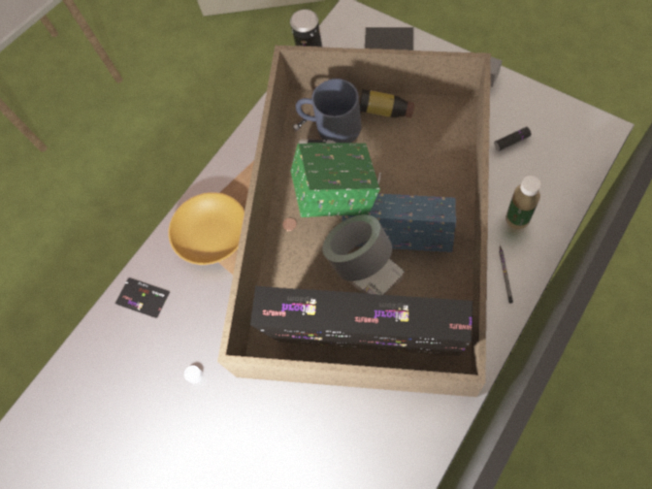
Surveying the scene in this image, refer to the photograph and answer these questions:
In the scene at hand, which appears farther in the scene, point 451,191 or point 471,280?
point 451,191

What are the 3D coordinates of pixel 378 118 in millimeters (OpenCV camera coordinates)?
(104, -248, 1242)

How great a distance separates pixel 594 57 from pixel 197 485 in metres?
2.048

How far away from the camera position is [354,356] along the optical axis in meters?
1.061

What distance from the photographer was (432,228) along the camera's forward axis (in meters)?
1.054

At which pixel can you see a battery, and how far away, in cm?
(512, 138), 117.3 cm

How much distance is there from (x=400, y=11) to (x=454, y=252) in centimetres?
163.8

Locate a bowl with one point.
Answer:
(207, 228)

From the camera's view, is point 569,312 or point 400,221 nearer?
point 569,312

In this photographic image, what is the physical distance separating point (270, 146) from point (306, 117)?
0.113m

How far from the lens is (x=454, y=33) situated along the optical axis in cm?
239.1

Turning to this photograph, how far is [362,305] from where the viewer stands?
88.4 cm

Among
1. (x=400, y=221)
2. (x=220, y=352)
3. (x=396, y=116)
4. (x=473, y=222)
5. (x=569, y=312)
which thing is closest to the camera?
(x=569, y=312)

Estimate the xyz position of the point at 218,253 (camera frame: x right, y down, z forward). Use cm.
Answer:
(-19.3, 1.7, 115.8)

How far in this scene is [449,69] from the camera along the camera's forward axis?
1.174 meters

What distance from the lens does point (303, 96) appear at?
50.49 inches

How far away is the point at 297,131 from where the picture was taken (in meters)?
1.245

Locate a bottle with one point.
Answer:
(523, 203)

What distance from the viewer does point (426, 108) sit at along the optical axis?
124.0 cm

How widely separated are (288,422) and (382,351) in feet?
0.630
